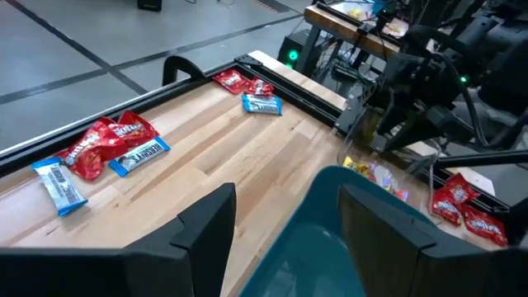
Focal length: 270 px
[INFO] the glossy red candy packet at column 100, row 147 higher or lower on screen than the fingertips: higher
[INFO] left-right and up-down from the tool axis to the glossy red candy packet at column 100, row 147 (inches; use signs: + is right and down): (-10.1, 2.9)
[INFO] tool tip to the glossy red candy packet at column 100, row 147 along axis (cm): 27.3
